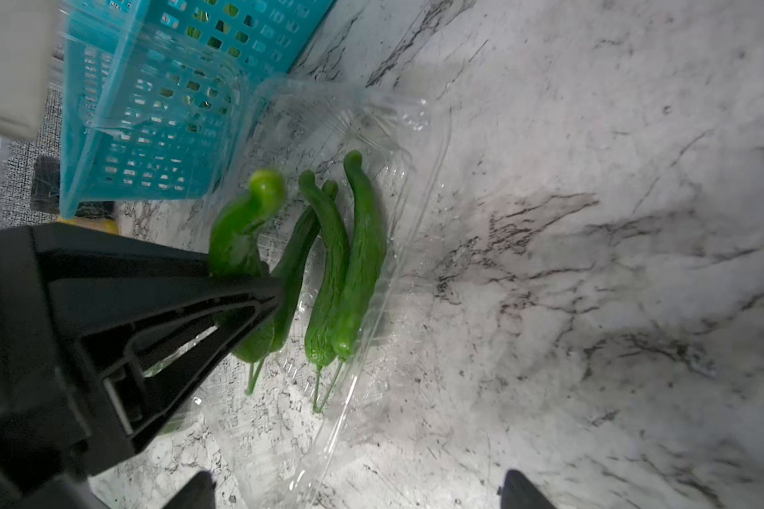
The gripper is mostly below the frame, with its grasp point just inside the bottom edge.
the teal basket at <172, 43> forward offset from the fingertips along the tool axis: 185 mm.
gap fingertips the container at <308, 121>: 229 mm.
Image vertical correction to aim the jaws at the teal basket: Up.
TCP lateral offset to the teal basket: 110 mm to the left.
